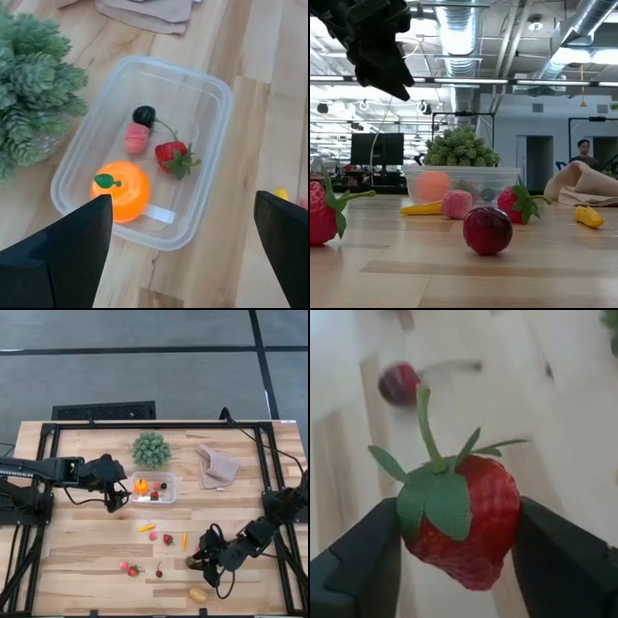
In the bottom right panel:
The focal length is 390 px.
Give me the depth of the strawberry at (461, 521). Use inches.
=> about 3.5in
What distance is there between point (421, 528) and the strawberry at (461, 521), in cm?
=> about 1.0cm
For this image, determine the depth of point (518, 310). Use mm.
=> about 208mm
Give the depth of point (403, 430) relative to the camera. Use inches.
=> about 8.3in
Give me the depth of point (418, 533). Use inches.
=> about 3.6in
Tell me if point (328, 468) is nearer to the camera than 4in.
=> no
